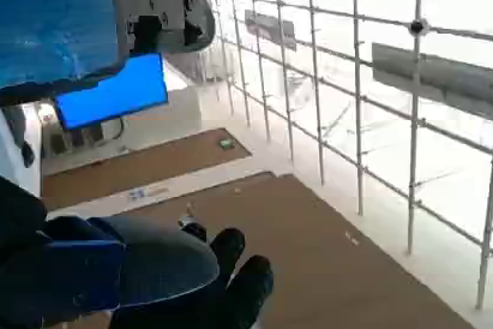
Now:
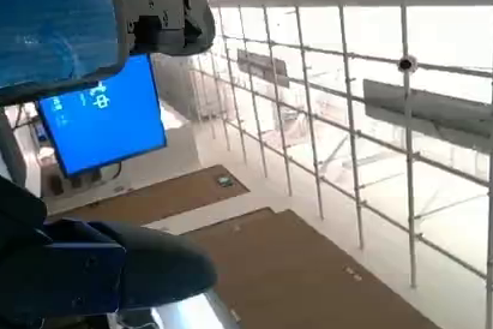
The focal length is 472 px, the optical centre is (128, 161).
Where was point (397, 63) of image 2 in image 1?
[408, 26]
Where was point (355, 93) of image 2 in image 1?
[363, 56]
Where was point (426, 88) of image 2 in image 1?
[436, 53]
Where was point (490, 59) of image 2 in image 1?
out of view
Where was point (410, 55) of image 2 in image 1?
[423, 18]
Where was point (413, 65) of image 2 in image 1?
[424, 28]
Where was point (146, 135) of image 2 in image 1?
[148, 91]
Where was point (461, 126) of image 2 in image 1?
[469, 93]
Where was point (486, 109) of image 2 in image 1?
out of view
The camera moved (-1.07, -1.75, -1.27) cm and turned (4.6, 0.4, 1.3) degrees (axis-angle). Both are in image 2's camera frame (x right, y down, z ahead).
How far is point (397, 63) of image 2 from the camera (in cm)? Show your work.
In image 1: (408, 26)
Lens distortion: small
With the camera's turn undone = (408, 26) rotated by (-4.6, -0.4, -1.3) degrees = (395, 61)
Parallax in x = 395 − 397 = -2 px, too small to triangulate
Estimated depth ≈ 297.8 cm
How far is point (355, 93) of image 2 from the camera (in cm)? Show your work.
In image 1: (363, 56)
Lens distortion: small
With the camera's turn undone = (363, 56) rotated by (-4.6, -0.4, -1.3) degrees = (353, 90)
Parallax in y = 90 − 93 = -3 px, too small to triangulate
Estimated depth ≈ 350.4 cm
